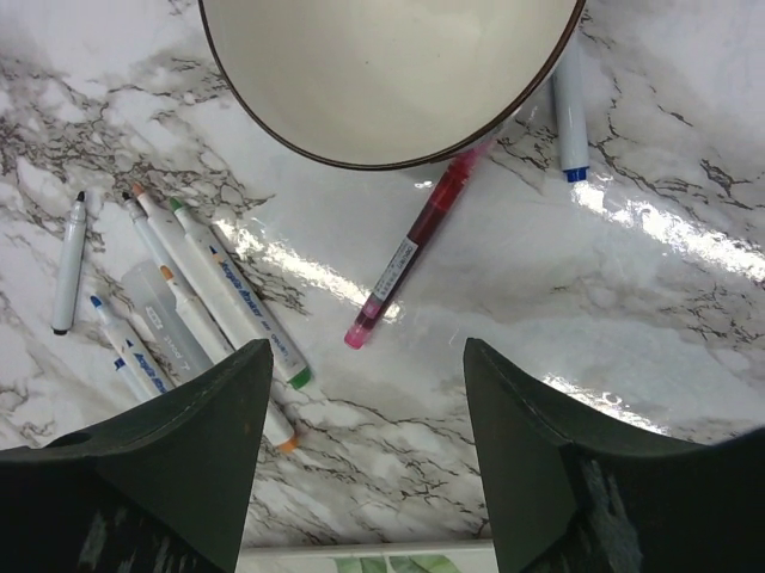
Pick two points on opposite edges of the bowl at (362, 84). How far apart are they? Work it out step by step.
Real span ≈ 9.2 cm
Edge pixels: (228, 84), (539, 84)
Span in the image = 539 - 228 = 311 px
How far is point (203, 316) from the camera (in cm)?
22.7
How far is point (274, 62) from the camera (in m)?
0.156
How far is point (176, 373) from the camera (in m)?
0.263
